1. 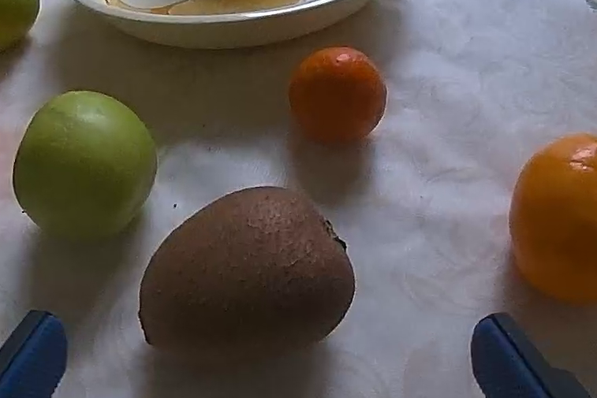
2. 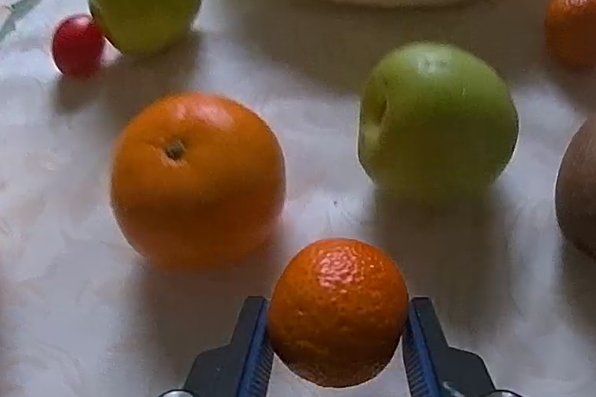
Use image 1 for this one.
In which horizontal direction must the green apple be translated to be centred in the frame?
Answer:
Right
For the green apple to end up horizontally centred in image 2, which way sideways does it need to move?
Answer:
Left
